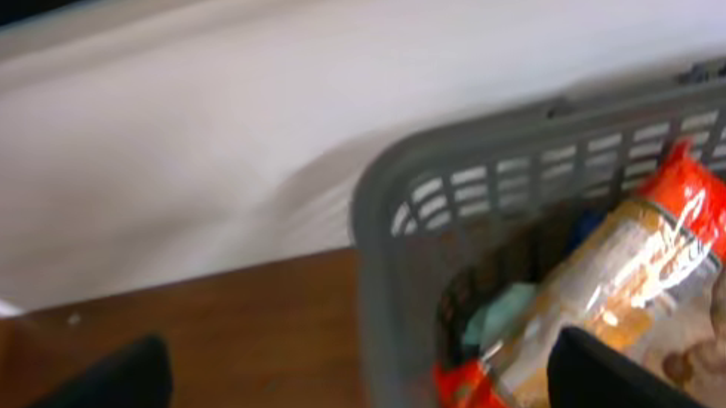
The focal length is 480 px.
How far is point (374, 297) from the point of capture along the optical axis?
1.031 feet

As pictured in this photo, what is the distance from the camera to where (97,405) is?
7.0cm

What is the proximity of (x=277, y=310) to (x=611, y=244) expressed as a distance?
42.4cm

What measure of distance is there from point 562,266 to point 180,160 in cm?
38.6

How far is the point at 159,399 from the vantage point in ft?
0.282

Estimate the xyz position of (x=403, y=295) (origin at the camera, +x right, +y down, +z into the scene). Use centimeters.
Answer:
(2.9, 6.4, 34.1)

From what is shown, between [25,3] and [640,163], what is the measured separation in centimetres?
53.7

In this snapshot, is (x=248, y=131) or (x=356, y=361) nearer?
(x=248, y=131)

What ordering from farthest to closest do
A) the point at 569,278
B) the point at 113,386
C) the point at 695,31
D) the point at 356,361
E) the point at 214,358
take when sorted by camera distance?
the point at 214,358
the point at 356,361
the point at 695,31
the point at 569,278
the point at 113,386

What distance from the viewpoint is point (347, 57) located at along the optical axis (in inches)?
16.43

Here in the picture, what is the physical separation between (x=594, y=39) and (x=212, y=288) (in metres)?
0.565

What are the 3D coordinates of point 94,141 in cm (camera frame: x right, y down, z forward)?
(-26.7, -6.2, 47.8)

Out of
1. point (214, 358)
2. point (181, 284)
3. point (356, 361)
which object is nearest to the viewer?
point (356, 361)

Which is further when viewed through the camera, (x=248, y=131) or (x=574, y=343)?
(x=248, y=131)

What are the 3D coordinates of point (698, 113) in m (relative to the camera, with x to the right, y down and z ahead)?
(0.258, -0.069, 0.359)

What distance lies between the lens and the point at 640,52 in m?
0.430

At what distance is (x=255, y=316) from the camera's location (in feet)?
2.121

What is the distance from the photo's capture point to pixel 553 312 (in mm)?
370

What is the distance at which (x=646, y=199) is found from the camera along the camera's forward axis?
0.364 meters

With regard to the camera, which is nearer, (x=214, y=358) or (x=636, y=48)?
(x=636, y=48)

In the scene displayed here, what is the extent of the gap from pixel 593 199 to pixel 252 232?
40.3 cm

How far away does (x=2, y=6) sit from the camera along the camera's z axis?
1.317ft

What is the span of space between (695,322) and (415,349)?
22.5cm
